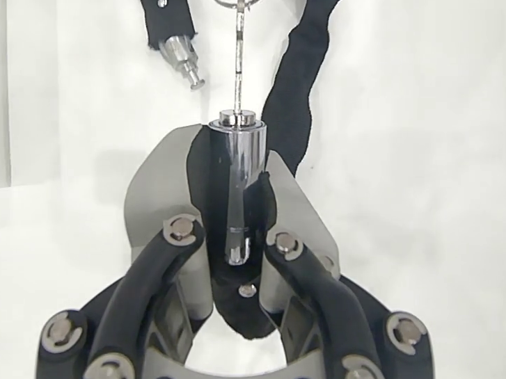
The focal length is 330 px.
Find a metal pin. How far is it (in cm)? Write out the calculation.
Pixel: (182, 60)
Edges: (170, 38), (201, 86)
Size in the image = √((201 − 170)² + (86 − 38)²) = 57 px
True size ≈ 3.7 cm
Depth = focal length × true size / size in the image = 330 × 3.7 / 57 = 21.4 cm
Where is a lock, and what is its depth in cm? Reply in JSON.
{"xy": [236, 155], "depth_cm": 10.7}
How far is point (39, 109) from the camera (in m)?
0.217
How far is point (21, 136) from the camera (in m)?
0.215
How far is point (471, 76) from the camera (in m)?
0.252
